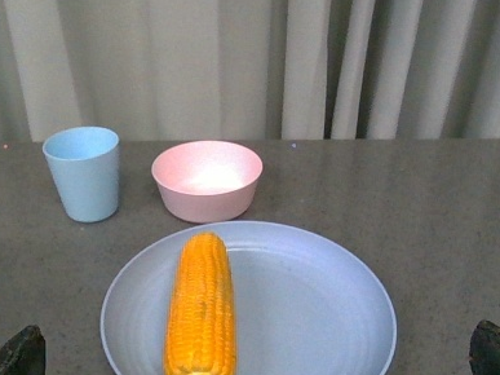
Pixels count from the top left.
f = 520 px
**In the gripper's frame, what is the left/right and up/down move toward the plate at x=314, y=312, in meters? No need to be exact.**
right: 0.07 and down: 0.21

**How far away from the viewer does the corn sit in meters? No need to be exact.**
0.34

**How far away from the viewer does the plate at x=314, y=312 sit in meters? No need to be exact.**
0.42

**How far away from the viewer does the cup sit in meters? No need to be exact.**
0.49

